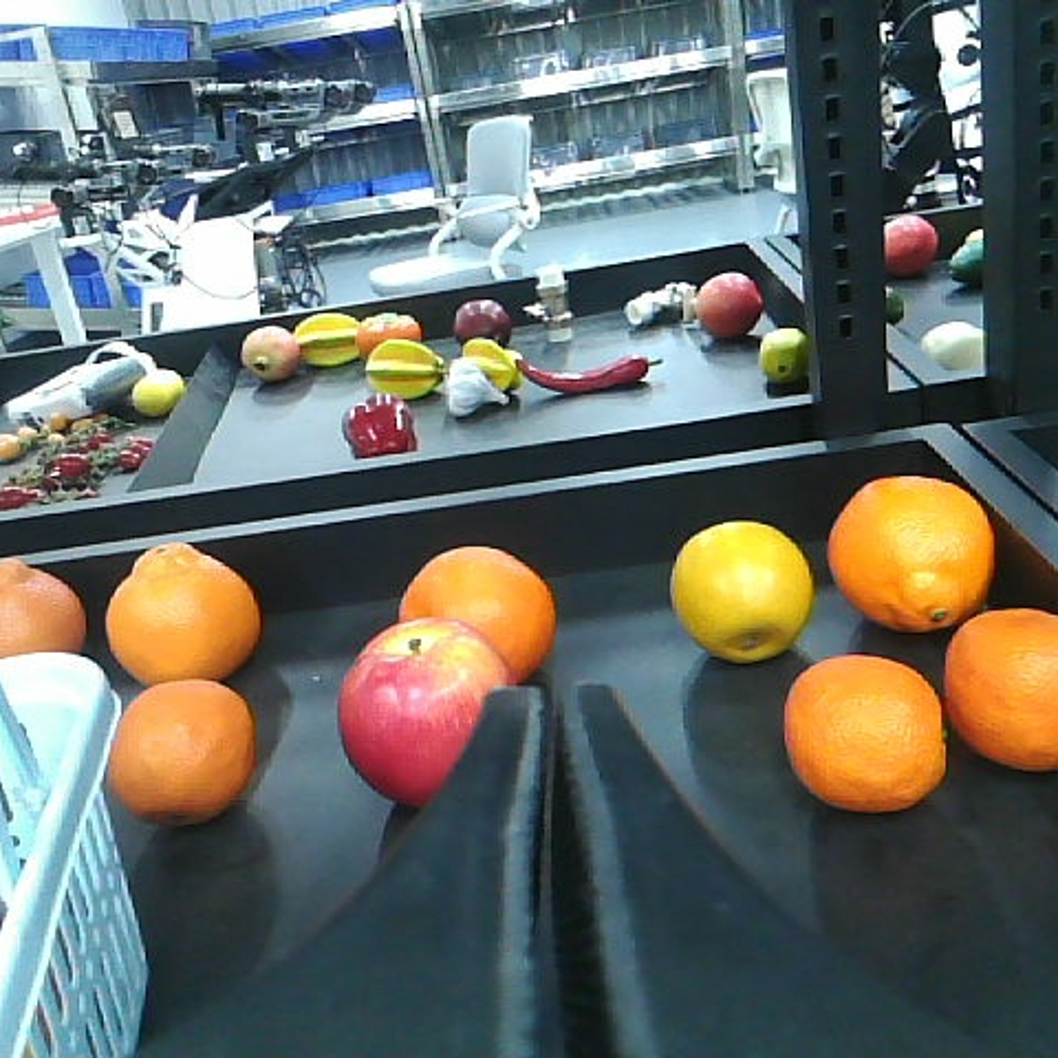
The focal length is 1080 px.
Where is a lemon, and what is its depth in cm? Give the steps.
Pixel: (739, 583)
Edge pixels: (671, 591), (814, 591)
Size in pixels = 814 − 671 = 143 px
Physical size ≈ 8.5 cm
Distance from the camera = focal length × physical size ÷ size in pixels = 1080 × 8.5 ÷ 143 = 64.2 cm
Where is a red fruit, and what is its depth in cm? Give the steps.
Pixel: (911, 241)
Edge pixels: (911, 214), (911, 276)
Size in pixels = 276 − 214 = 62 px
Physical size ≈ 8.1 cm
Distance from the camera = focal length × physical size ÷ size in pixels = 1080 × 8.1 ÷ 62 = 141.1 cm
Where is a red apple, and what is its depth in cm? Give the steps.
Pixel: (417, 684)
Edge pixels: (363, 776), (461, 624)
Size in pixels = √((461 − 363)² + (776 − 624)²) = 181 px
Physical size ≈ 9.3 cm
Distance from the camera = focal length × physical size ÷ size in pixels = 1080 × 9.3 ÷ 181 = 55.5 cm
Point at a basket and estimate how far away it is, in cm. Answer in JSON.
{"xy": [29, 843], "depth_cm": 37.6}
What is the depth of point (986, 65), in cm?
73.1
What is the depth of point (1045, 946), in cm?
43.8
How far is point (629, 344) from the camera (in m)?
1.402
